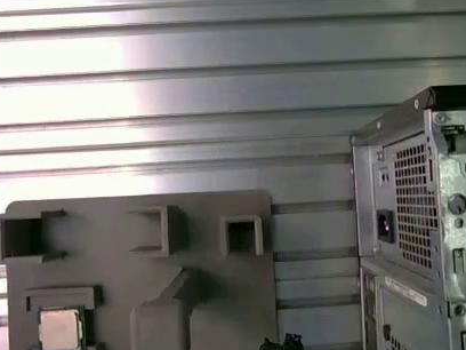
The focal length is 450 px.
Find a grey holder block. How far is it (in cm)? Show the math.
Pixel: (159, 320)
Edge pixels: (130, 315), (190, 315)
Span in the image = 190 - 130 = 60 px
True span ≈ 3.0 cm
Distance from the camera = focal length × true span / span in the image = 450 × 3.0 / 60 = 22.5 cm
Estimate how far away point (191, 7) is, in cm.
38.6
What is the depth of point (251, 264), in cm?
37.4
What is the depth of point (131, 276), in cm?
37.0
